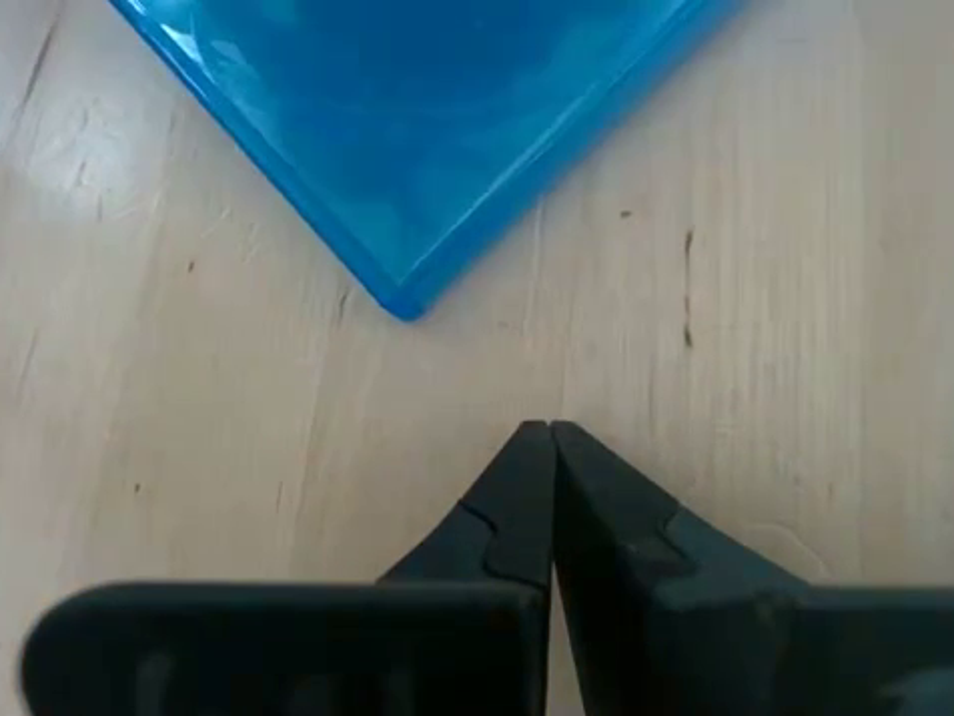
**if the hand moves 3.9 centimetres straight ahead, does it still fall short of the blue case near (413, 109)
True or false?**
False.

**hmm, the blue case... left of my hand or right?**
Left.

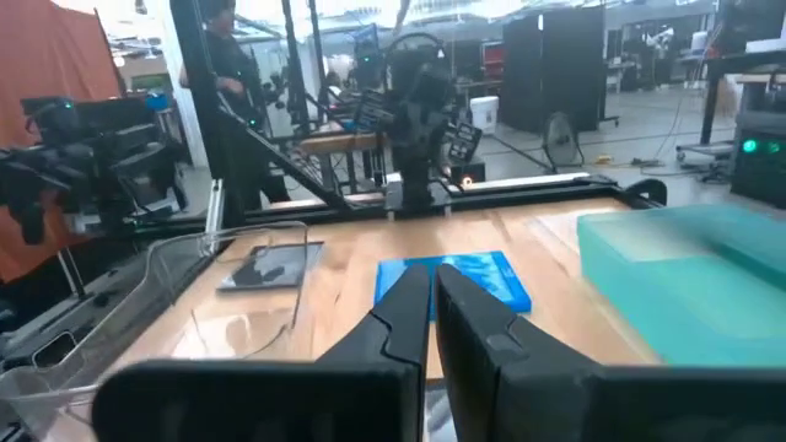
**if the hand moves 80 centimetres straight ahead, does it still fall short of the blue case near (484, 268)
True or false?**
False.

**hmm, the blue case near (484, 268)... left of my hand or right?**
Right.

